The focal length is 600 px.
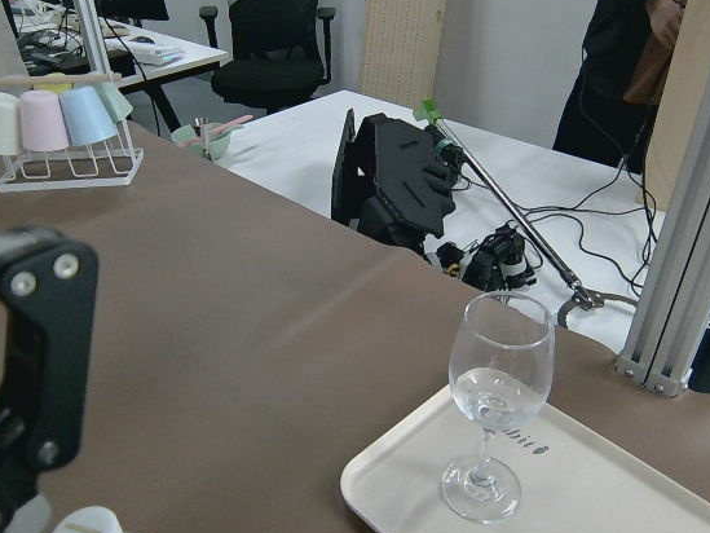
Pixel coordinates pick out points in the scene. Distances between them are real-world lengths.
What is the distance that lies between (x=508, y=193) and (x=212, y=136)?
0.66 m

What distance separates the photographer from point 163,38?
7.656 feet

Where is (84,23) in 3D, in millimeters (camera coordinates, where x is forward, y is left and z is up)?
(1190, 529, 475)

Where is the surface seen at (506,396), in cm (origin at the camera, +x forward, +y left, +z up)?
(42.6, -10.9, -9.3)

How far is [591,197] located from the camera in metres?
1.21

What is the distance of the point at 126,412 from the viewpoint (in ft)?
2.05

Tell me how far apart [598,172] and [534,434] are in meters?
0.89

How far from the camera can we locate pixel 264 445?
582 mm

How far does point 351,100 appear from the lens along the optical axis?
1.73 metres

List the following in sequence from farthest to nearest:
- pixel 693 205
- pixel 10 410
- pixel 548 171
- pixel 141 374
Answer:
pixel 548 171, pixel 141 374, pixel 693 205, pixel 10 410

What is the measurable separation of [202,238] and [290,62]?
7.902 feet

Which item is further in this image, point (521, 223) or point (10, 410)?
point (521, 223)

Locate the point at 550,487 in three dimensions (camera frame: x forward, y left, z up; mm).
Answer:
(533, -176, -199)

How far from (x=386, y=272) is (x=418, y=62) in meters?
2.17

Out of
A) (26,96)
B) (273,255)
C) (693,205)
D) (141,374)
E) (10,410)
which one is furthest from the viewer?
(26,96)

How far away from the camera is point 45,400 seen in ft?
0.48

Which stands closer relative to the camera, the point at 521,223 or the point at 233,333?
the point at 233,333

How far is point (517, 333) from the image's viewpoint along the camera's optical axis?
1.453ft

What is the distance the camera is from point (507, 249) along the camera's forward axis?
0.86m

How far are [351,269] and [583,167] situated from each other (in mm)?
753

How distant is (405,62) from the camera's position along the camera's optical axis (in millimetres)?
2791

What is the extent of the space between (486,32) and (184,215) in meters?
2.19

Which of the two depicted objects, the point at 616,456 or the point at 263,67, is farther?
the point at 263,67
